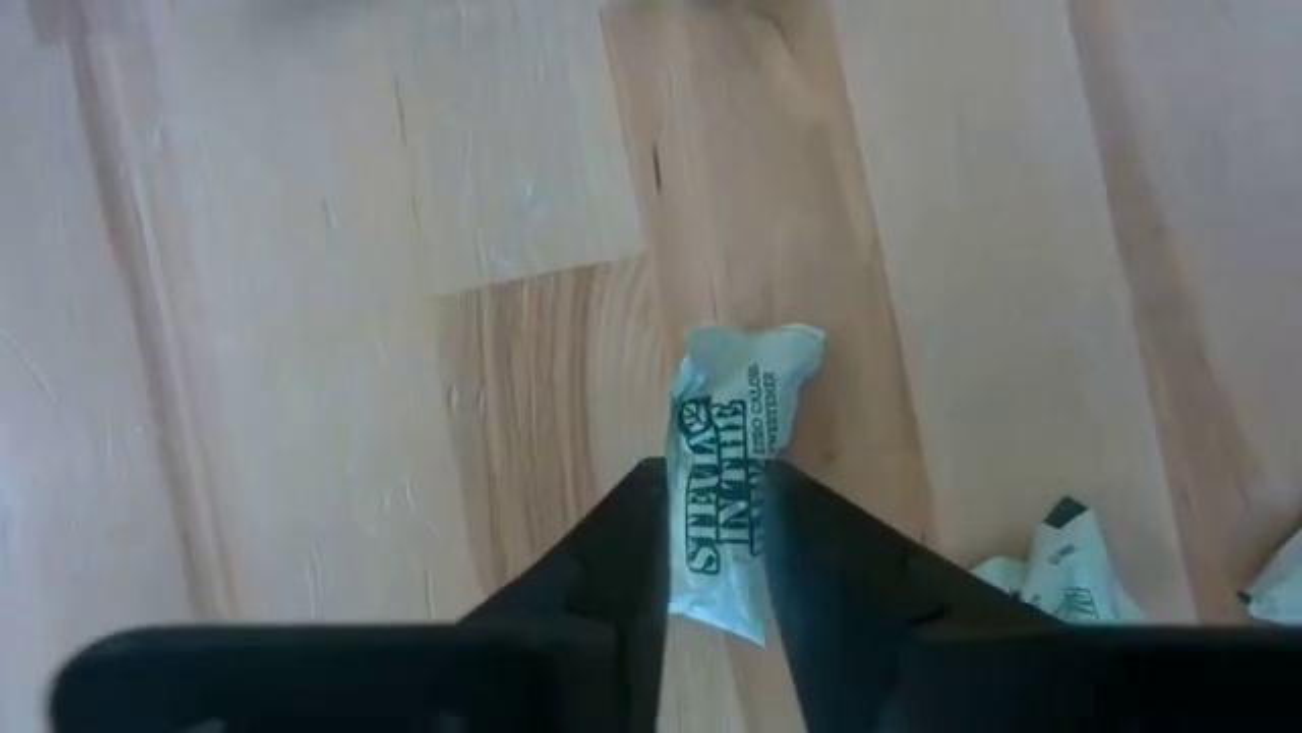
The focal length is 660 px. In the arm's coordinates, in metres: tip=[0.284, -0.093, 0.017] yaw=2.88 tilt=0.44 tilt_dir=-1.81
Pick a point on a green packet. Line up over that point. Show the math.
Green packet: pixel (743, 373)
Where the gripper would land: (717, 488)
Error right in the image: about 0.004 m
Error up in the image: about 0.020 m
Image right, in the arm's axes = (cos(yaw), sin(yaw)) = (cos(2.88), sin(2.88)) = (-0.966, 0.259)
Image up, in the arm's axes = (-sin(yaw), cos(yaw)) = (-0.259, -0.966)
Move = error right * image right + error up * image up = 0.004 * (-0.966, 0.259) + 0.020 * (-0.259, -0.966) = (-0.009, -0.018) m
New position = tip + move = (0.284, -0.093) + (-0.009, -0.018) = (0.275, -0.111) m
Distance to move = sqrt((-0.009)^2 + (-0.018)^2) = 0.02012 m
Already lined up (within 0.02 m)? 0.02012 >= 0.02, so no
